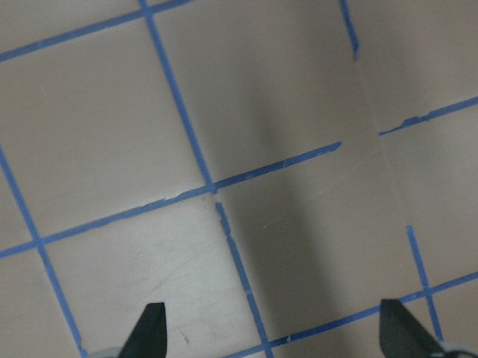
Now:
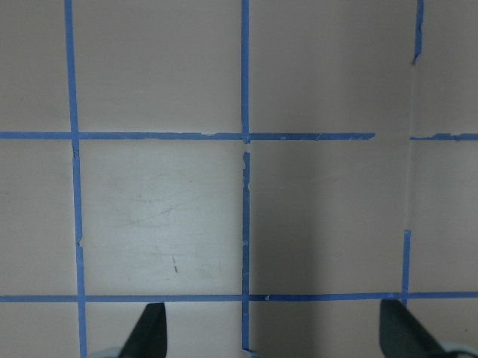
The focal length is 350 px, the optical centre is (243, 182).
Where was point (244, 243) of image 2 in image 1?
[247, 292]
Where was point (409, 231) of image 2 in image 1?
[410, 227]
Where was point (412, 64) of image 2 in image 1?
[354, 59]
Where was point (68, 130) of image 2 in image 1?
[30, 239]
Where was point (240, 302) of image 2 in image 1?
[262, 352]
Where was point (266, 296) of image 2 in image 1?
[287, 338]
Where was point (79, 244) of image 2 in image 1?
[81, 347]
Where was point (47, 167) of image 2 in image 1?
[23, 283]
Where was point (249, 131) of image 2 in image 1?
[213, 181]
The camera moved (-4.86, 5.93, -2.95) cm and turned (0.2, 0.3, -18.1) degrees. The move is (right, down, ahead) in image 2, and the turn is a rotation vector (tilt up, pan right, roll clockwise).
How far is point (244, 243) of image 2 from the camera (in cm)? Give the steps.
Same point in image 1: (247, 292)
Lens distortion: small
With the camera's turn undone = (247, 292) rotated by (-0.2, -0.3, 18.1) degrees = (211, 289)
Disparity in y = 289 - 243 = 46 px
Pixels from centre = 289 - 182 = 107 px
Depth = (focal length * move down - pixels from centre * move ahead) / disparity = (350 * 5.93 - 107 * (-2.95)) / 46 = (2075.5 - (-315.65)) / 46 = 2391.15 / 46 = 52.0 cm
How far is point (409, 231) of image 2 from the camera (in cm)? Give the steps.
Same point in image 1: (410, 227)
Lens distortion: small
With the camera's turn undone = (410, 227) rotated by (-0.2, -0.3, 18.1) degrees = (386, 277)
Disparity in y = 277 - 231 = 46 px
Pixels from centre = 277 - 182 = 95 px
Depth = (focal length * move down - pixels from centre * move ahead) / disparity = (350 * 5.93 - 95 * (-2.95)) / 46 = (2075.5 - (-280.25)) / 46 = 2355.75 / 46 = 51.2 cm
